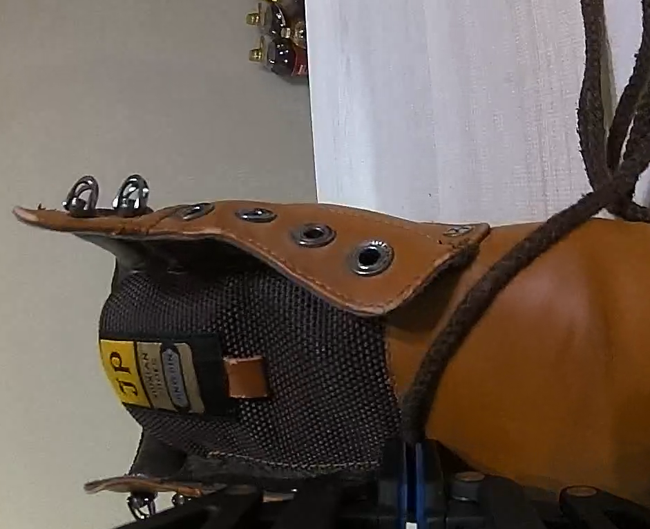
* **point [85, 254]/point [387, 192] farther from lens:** Point [85, 254].
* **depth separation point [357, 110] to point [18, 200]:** 1.06 metres.
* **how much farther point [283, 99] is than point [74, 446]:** 0.34 metres.
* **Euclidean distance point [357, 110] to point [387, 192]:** 0.07 metres.
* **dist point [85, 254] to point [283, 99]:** 0.84 metres.
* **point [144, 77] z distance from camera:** 1.58 metres.
